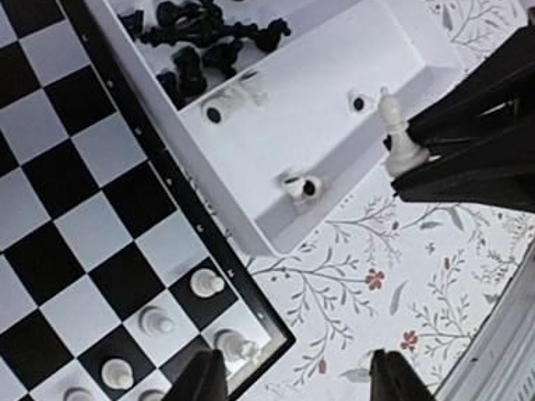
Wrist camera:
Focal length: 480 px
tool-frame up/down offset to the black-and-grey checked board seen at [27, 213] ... Down by 1.6 in
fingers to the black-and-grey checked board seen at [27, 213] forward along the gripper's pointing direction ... 4.3 in
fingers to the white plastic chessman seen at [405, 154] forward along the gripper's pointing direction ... 4.4 in
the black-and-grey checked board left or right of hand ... Left
